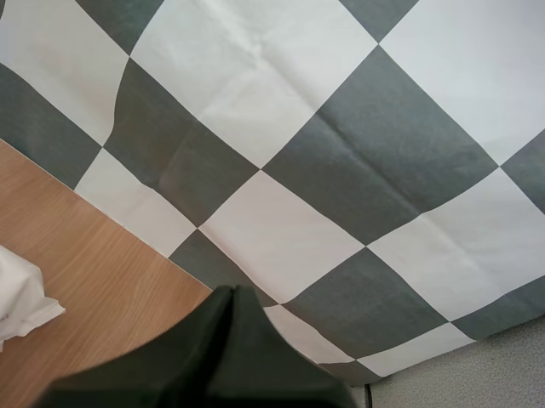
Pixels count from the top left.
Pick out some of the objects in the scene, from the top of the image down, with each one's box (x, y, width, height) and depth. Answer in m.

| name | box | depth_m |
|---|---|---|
| checkered paper sheet | [0, 0, 545, 385] | 0.319 |
| white plastic bag | [0, 246, 65, 105] | 0.290 |

